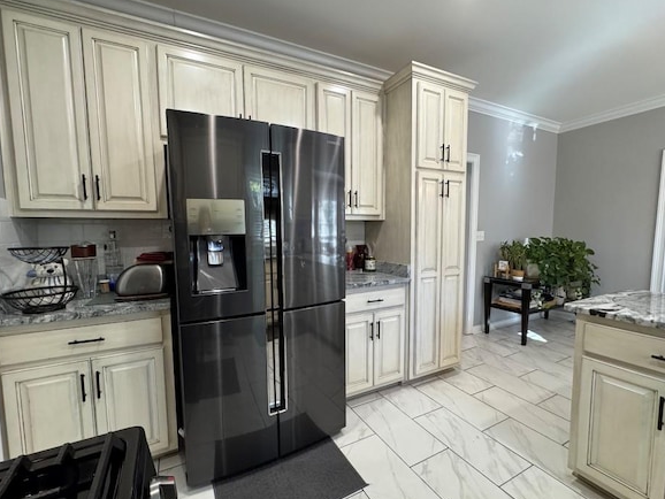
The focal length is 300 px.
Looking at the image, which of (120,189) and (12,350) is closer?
(12,350)

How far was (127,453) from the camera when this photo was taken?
1.76 feet

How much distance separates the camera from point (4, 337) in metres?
1.27

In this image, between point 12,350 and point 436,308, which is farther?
point 436,308

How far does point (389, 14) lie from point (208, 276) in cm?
201

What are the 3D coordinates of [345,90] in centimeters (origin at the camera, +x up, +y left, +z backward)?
(124, -10, -236)

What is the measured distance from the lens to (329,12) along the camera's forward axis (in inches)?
76.4

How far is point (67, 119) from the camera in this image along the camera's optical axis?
5.18ft

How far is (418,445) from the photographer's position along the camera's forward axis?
181cm

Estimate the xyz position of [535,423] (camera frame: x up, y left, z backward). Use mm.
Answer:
(-1181, -1367, -2019)

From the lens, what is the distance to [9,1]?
144cm

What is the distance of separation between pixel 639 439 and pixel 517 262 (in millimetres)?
2506

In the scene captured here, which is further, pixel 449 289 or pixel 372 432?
pixel 449 289

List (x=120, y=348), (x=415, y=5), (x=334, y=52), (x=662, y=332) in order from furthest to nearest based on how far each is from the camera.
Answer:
(x=334, y=52), (x=415, y=5), (x=120, y=348), (x=662, y=332)

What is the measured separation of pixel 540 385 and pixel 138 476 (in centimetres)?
297

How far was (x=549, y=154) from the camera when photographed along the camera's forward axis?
4.19m

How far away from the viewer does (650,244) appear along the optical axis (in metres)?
3.49

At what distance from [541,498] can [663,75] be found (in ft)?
12.4

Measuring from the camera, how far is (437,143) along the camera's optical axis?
95.6 inches

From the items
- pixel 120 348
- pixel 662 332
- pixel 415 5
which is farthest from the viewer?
pixel 415 5

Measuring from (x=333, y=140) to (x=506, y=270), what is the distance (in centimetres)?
284

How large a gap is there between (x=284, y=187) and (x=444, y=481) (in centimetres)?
177

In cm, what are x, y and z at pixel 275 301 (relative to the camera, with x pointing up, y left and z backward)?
(-29, 32, -163)
